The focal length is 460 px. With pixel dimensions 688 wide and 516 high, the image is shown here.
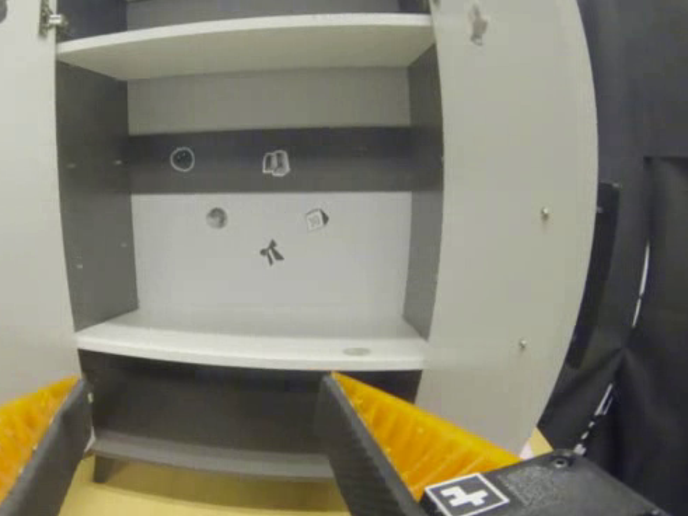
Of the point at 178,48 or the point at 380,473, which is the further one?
the point at 178,48

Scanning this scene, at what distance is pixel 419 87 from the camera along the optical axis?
0.67m

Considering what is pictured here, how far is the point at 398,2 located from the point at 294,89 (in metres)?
0.28

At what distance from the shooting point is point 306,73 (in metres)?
0.76

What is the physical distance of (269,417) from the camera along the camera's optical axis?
2.599ft

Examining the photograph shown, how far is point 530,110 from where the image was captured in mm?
287

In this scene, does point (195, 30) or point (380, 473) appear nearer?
point (380, 473)

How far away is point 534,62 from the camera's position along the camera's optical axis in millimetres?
264

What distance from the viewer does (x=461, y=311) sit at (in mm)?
461

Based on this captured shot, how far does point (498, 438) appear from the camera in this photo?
1.063 ft

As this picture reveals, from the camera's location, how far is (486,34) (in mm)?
330

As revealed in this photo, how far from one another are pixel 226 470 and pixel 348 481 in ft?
2.09

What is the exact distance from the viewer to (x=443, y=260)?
53.4cm

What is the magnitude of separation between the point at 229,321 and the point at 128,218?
305 mm

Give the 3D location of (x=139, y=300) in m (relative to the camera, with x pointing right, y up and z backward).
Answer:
(-0.424, -0.110, -0.872)

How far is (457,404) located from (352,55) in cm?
54.0

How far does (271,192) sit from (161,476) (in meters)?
0.67

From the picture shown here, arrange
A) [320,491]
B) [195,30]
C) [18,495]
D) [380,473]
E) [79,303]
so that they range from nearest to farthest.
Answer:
[18,495], [380,473], [195,30], [79,303], [320,491]

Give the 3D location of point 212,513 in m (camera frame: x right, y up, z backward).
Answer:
(-0.183, -0.516, -0.651)

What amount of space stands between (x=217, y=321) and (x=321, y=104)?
0.49 metres

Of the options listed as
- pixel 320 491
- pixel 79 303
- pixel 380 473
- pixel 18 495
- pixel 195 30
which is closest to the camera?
pixel 18 495

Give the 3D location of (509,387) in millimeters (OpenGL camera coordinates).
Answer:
(135, -113, -323)
